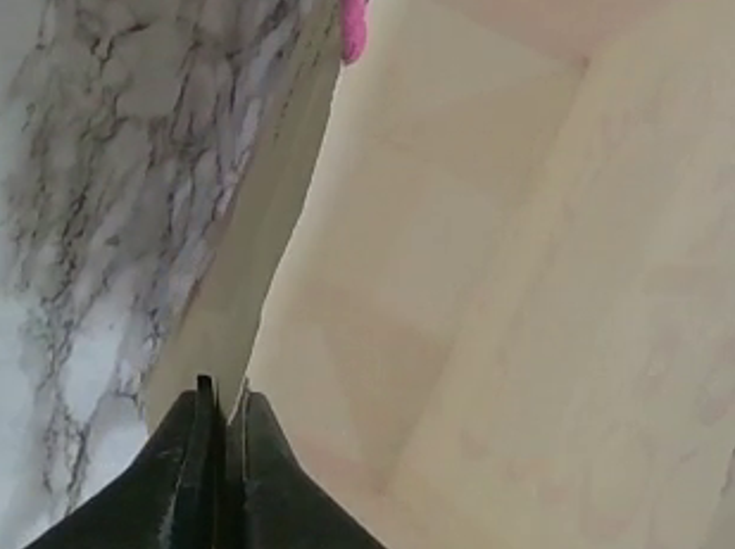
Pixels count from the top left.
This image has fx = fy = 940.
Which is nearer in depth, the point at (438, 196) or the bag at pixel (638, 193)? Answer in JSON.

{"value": "bag at pixel (638, 193)"}

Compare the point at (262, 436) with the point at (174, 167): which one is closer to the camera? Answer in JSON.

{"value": "point at (262, 436)"}

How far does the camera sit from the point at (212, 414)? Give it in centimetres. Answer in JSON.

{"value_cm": 13.8}

